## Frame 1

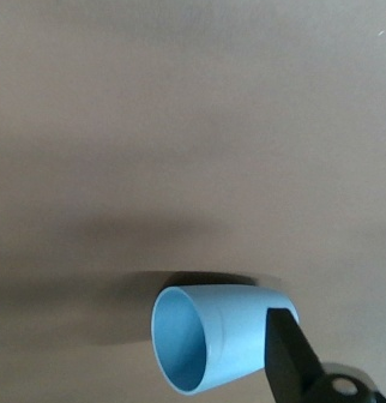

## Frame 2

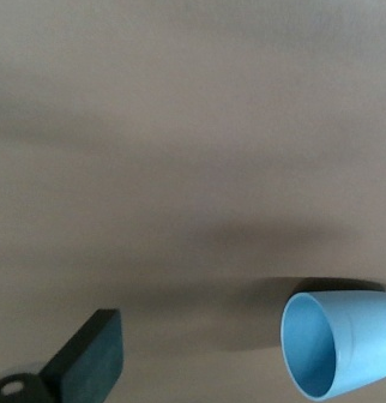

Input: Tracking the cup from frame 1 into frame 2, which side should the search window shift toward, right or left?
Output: Right.
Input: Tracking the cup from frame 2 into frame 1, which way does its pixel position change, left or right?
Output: Left.
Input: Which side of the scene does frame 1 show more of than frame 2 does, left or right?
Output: Right.
